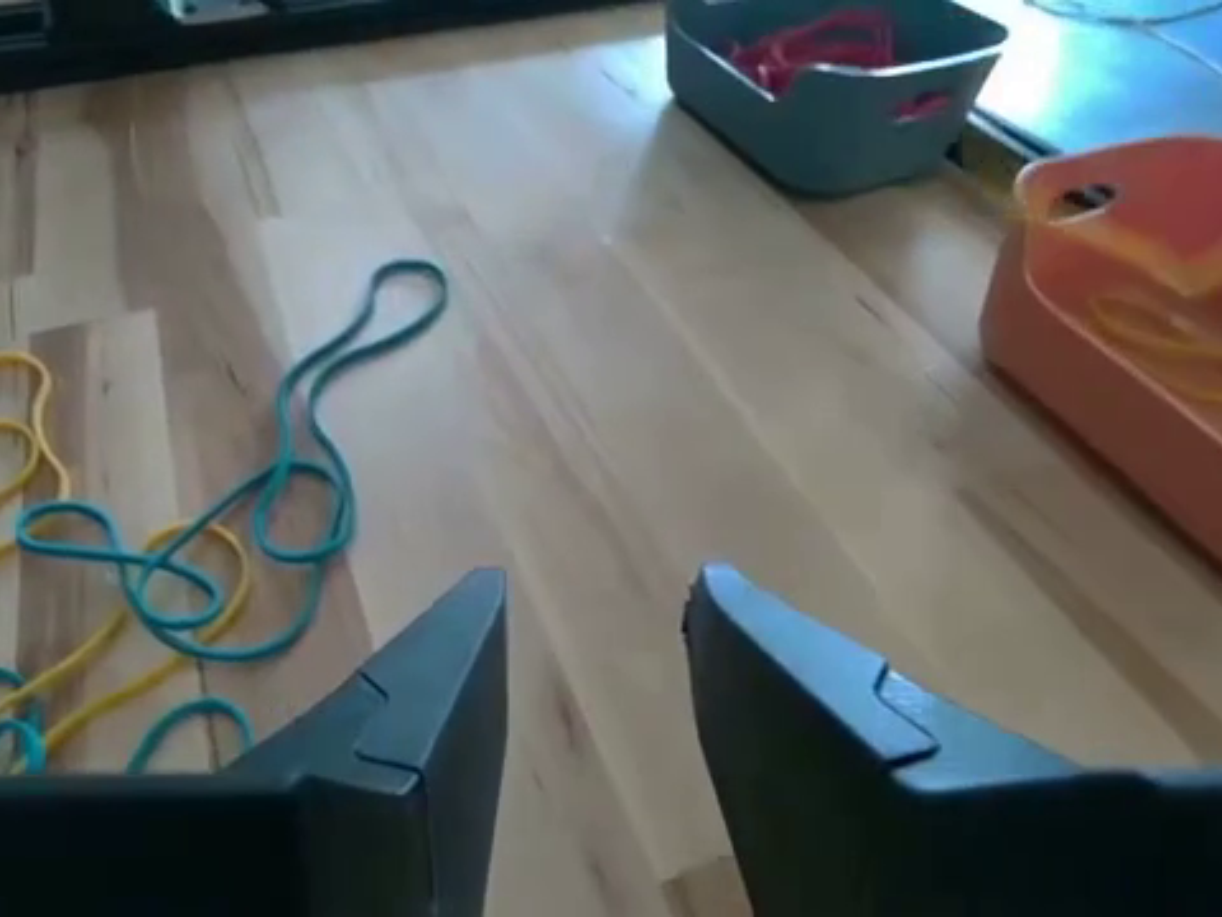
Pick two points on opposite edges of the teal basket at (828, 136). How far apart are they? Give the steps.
Physical size ~ 13.7 cm
Opposite edges: (678, 98), (973, 98)
Apparent size = 973 - 678 = 295 px
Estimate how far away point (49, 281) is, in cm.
32.1
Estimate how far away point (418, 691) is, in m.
0.07
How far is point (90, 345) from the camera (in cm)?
29.5
